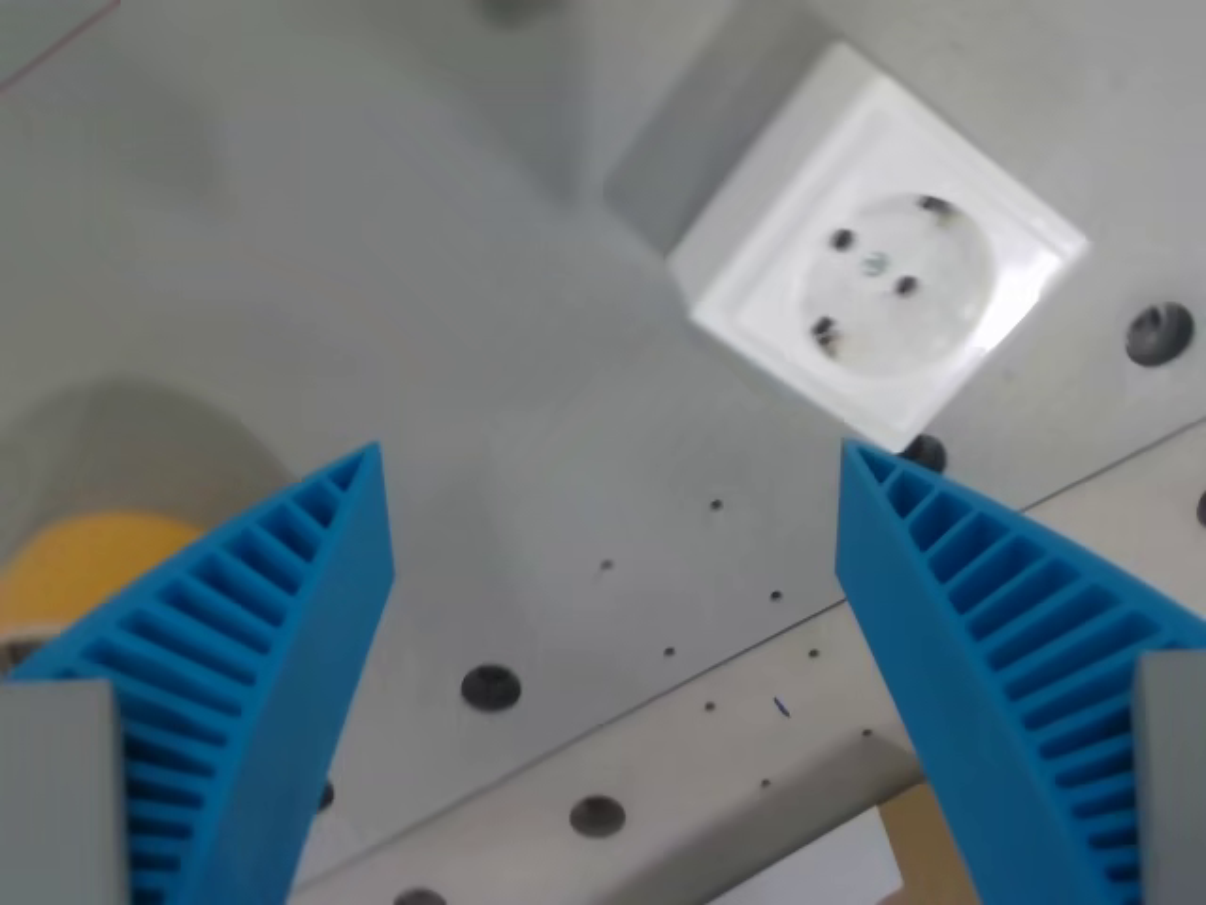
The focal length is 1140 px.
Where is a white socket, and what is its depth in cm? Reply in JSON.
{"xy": [863, 255], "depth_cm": 25.6}
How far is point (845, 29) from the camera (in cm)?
26.6
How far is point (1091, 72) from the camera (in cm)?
27.3
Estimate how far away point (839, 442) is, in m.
0.314
